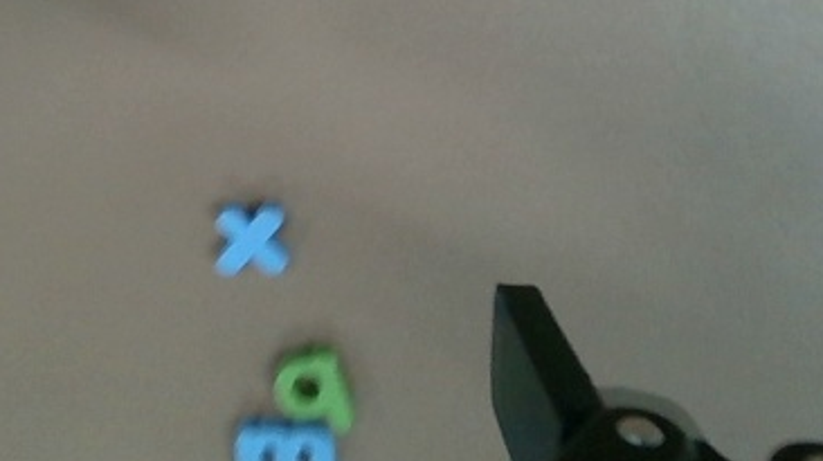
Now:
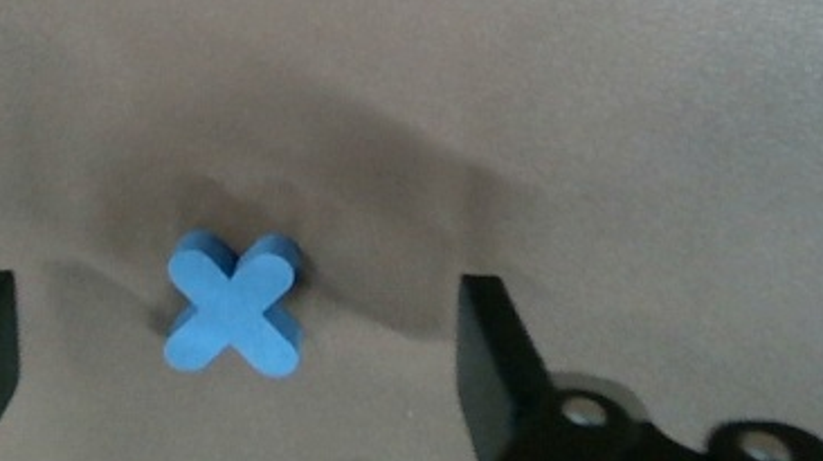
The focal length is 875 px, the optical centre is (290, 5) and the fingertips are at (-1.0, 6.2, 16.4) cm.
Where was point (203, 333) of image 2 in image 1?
[232, 255]
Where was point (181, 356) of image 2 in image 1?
[223, 269]
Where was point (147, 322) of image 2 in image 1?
[199, 255]
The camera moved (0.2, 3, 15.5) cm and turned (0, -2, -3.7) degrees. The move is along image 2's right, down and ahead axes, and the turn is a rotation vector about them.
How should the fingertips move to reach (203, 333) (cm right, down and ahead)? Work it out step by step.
In image 1: (232, 255)
Lens distortion: small
With the camera's turn undone = (232, 255) rotated by (0, 2, 3.7) degrees = (247, 251)
Shift in y = 251 - 333 = -82 px
Pixels from centre = 251 - 5 = 246 px
Depth = (focal length × move down - pixels from centre × move ahead) / shift = (875 × 3 - 246 × 15.5) / (-82) = (2625 - 3813) / (-82) = -1188 / (-82) = 14.5 cm
Right of the camera = (x - centre x) × depth / focal length = (203 - 290) × 14.5 / 875 = -1.4 cm
Down from the camera = (y - centre y) × depth / focal length = (333 - 5) × 14.5 / 875 = 5.4 cm
From the fingertips = (right, down, depth) - fingertips = (-1.4, 5.4, 14.5) - (-1.0, 6.2, 16.4) = (-0.4, -0.8, -1.9) cm
Between the fingers? yes
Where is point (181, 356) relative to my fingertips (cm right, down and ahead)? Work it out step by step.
In image 1: (223, 269)
Lens distortion: small
With the camera's turn undone = (223, 269) rotated by (0, 2, 3.7) degrees = (237, 264)
Shift in y = 264 - 356 = -92 px
Pixels from centre = 264 - 5 = 259 px
Depth = (focal length × move down - pixels from centre × move ahead) / shift = (875 × 3 - 259 × 15.5) / (-92) = (2625 - 4014.5) / (-92) = -1389.5 / (-92) = 15.1 cm
Right of the camera = (x - centre x) × depth / focal length = (181 - 290) × 15.1 / 875 = -1.9 cm
Down from the camera = (y - centre y) × depth / focal length = (356 - 5) × 15.1 / 875 = 6.1 cm
From the fingertips = (right, down, depth) - fingertips = (-1.9, 6.1, 15.1) - (-1.0, 6.2, 16.4) = (-0.9, -0.1, -1.3) cm
Between the fingers? yes
